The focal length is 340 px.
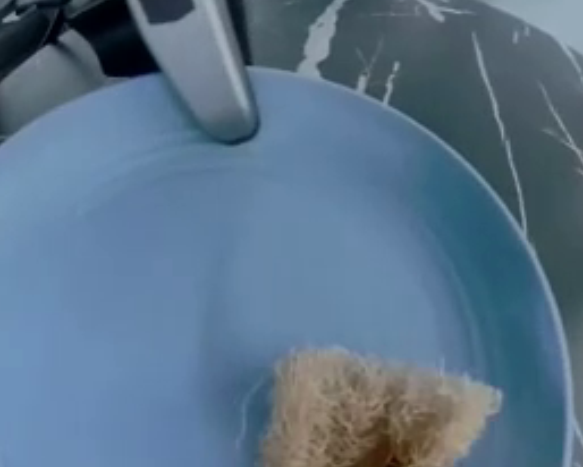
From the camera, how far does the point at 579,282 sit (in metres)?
0.141

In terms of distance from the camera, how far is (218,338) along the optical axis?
12.7cm

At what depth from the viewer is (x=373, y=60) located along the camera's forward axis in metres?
0.254

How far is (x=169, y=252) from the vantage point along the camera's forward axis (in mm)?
148

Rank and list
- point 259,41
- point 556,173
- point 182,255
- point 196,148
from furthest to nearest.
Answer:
1. point 259,41
2. point 556,173
3. point 196,148
4. point 182,255

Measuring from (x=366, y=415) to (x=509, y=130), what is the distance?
0.226 meters

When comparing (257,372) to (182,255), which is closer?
(257,372)

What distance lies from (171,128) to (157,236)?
53 millimetres

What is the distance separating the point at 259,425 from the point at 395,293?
72 mm

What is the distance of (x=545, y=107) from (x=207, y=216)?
0.956 ft

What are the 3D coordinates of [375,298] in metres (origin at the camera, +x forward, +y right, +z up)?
(0.132, 0.033, -0.026)

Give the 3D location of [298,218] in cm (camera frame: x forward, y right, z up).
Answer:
(15.5, 0.3, 0.7)

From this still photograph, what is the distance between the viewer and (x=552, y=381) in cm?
8.6

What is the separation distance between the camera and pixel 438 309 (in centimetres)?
12.5

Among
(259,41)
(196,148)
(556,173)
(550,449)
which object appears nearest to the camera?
(550,449)

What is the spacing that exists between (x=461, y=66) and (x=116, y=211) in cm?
27.8

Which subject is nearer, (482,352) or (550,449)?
(550,449)

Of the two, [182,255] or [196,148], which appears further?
[196,148]

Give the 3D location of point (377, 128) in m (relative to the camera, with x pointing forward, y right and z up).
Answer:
(0.156, 0.037, 0.050)

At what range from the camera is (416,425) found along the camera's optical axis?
9.3 cm

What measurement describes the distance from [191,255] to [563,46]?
55.1 cm

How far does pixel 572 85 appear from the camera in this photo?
0.289m

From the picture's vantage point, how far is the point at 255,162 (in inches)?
6.71
